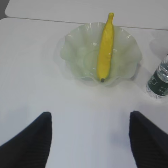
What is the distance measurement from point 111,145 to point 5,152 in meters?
0.347

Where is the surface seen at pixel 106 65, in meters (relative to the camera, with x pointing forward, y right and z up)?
(0.451, 0.060, 0.050)

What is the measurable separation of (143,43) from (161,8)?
21.5 cm

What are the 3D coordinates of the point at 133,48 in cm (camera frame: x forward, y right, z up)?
(47.8, 14.0, 10.0)

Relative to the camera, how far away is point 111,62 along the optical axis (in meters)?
0.507

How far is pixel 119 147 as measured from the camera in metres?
0.387

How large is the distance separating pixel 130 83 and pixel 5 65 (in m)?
0.353

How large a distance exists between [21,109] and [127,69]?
290 mm

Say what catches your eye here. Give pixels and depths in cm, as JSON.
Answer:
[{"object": "plate", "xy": [76, 52], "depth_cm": 50.2}]

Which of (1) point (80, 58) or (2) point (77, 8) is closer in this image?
(1) point (80, 58)

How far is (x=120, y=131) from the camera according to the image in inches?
15.99

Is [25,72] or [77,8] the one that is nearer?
[25,72]

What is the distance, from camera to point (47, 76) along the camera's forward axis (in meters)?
0.476

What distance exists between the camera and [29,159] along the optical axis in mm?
81

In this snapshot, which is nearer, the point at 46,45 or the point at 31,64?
the point at 31,64

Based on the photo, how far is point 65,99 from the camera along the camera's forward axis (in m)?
0.443

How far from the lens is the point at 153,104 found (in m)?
0.446

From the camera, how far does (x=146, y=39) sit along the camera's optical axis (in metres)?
0.570
